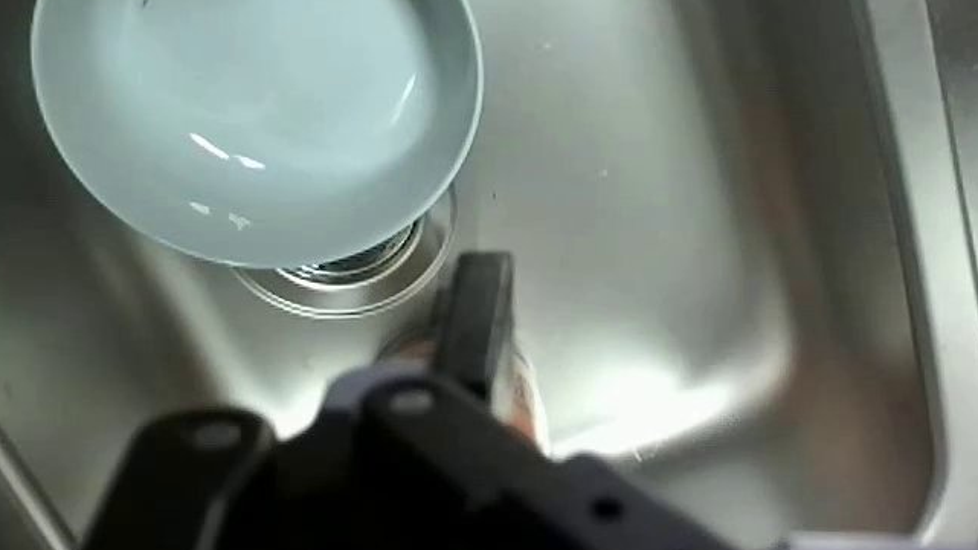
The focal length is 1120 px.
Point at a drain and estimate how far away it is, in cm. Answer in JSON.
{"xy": [405, 272], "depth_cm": 57.3}
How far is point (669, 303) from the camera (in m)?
0.600
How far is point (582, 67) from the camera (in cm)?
54.8
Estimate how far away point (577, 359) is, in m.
0.605
